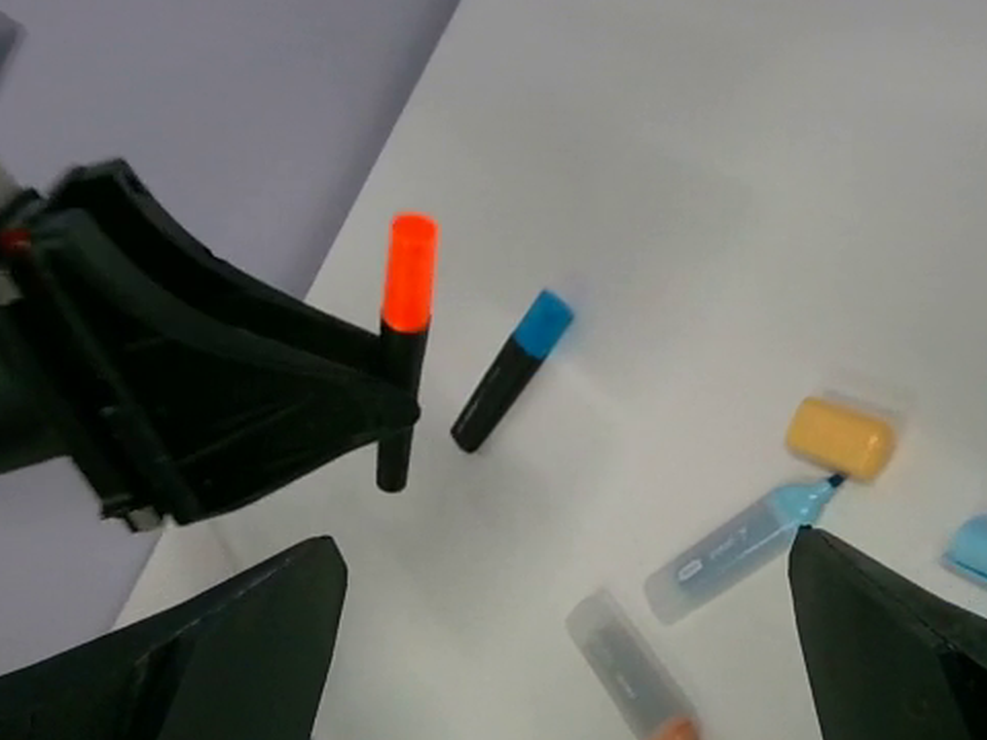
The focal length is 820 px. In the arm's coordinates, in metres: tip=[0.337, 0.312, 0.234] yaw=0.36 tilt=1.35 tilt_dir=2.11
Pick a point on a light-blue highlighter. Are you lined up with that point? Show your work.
Light-blue highlighter: pixel (757, 535)
Going straight down, the gripper lands at: (933, 670)
Error right in the image ≈ -0.058 m
Error up in the image ≈ 0.059 m
Image right, in the arm's axes = (cos(yaw), sin(yaw)) = (cos(0.36), sin(0.36)) = (0.936, 0.352)
Image up, in the arm's axes = (-sin(yaw), cos(yaw)) = (-0.352, 0.936)
Move = error right × image right + error up × image up = -0.058 × (0.936, 0.352) + 0.059 × (-0.352, 0.936) = (-0.075, 0.035) m
New position = tip + move = (0.337, 0.312) + (-0.075, 0.035) = (0.262, 0.347) m
Length of the move = √((-0.075)² + 0.035²) = 0.083 m
Lined up (within 0.02 m)? 0.083 ≥ 0.02, so no
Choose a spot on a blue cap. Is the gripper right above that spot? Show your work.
Blue cap: pixel (545, 319)
Going straight down, the gripper lands at: (933, 670)
Error right in the image ≈ -0.171 m
Error up in the image ≈ 0.205 m
Image right, in the arm's axes = (cos(yaw), sin(yaw)) = (cos(0.36), sin(0.36)) = (0.936, 0.352)
Image up, in the arm's axes = (-sin(yaw), cos(yaw)) = (-0.352, 0.936)
Move = error right × image right + error up × image up = -0.171 × (0.936, 0.352) + 0.205 × (-0.352, 0.936) = (-0.232, 0.132) m
New position = tip + move = (0.337, 0.312) + (-0.232, 0.132) = (0.105, 0.444) m
Length of the move = √((-0.232)² + 0.132²) = 0.267 m
Lined up (within 0.02 m)? 0.267 ≥ 0.02, so no
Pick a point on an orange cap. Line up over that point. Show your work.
Orange cap: pixel (410, 272)
Going straight down, the gripper lands at: (933, 670)
Error right in the image ≈ -0.091 m
Error up in the image ≈ 0.116 m
Image right, in the arm's axes = (cos(yaw), sin(yaw)) = (cos(0.36), sin(0.36)) = (0.936, 0.352)
Image up, in the arm's axes = (-sin(yaw), cos(yaw)) = (-0.352, 0.936)
Move = error right × image right + error up × image up = -0.091 × (0.936, 0.352) + 0.116 × (-0.352, 0.936) = (-0.126, 0.077) m
New position = tip + move = (0.337, 0.312) + (-0.126, 0.077) = (0.211, 0.389) m
Length of the move = √((-0.126)² + 0.077²) = 0.148 m
Lined up before the move (within 0.02 m)? 0.148 ≥ 0.02, so no
